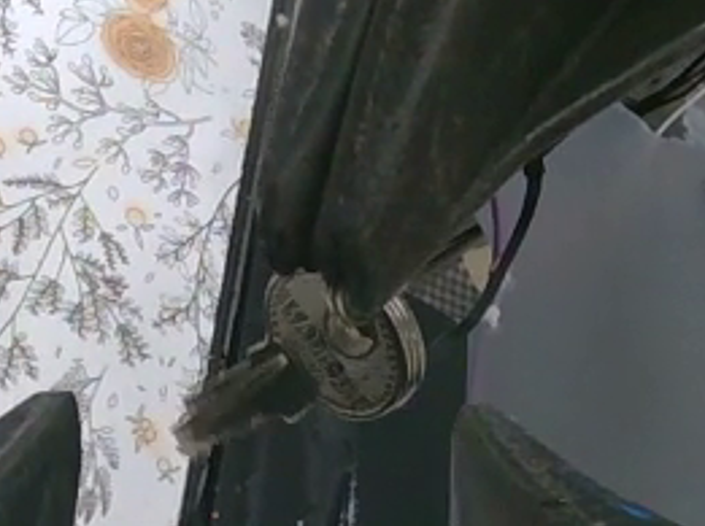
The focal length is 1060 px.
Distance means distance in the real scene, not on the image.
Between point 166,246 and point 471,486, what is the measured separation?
32.6 cm

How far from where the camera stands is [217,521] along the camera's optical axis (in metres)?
0.40

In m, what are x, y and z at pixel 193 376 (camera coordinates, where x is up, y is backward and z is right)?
(-0.046, -0.422, -0.064)

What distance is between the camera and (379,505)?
1.483ft

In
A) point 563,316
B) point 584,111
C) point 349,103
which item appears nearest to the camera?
point 349,103

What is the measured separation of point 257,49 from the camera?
54.7cm

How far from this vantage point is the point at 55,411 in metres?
0.13

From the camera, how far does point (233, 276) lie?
0.46 m

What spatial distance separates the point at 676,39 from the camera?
126 mm

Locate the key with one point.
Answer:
[347,349]

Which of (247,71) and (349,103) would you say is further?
(247,71)

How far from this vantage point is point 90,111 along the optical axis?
452 millimetres

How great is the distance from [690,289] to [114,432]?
0.46 metres

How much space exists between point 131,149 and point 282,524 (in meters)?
0.17

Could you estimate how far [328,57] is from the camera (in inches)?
3.85

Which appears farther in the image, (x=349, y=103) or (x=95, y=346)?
(x=95, y=346)

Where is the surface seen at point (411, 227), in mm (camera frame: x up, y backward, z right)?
(3, -101, 5)

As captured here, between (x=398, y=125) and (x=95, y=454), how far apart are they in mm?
307
